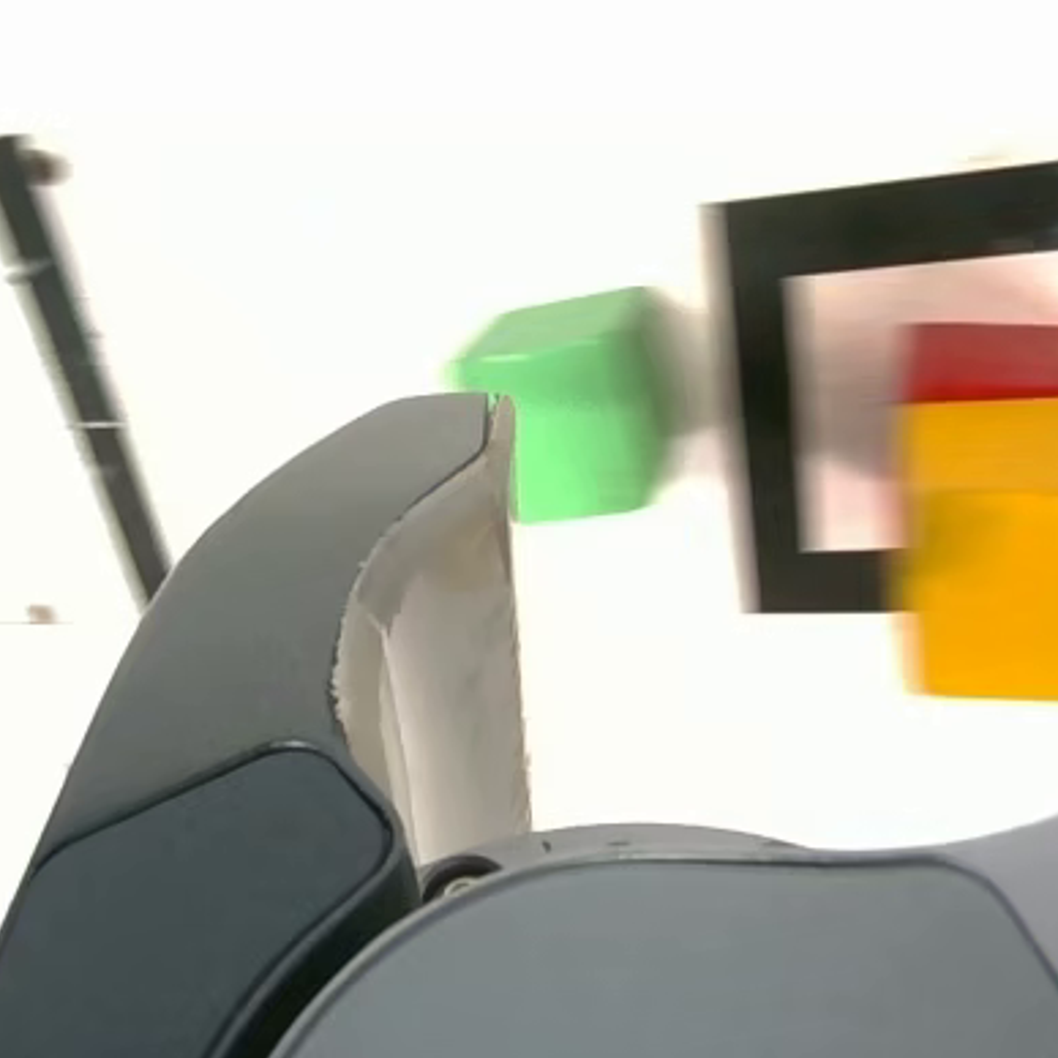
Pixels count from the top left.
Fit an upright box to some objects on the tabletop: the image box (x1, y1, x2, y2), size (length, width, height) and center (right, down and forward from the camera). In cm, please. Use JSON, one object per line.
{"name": "green cube", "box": [453, 289, 671, 524], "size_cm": [4.1, 3.8, 4.1], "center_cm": [1.2, -3.1, 24.3]}

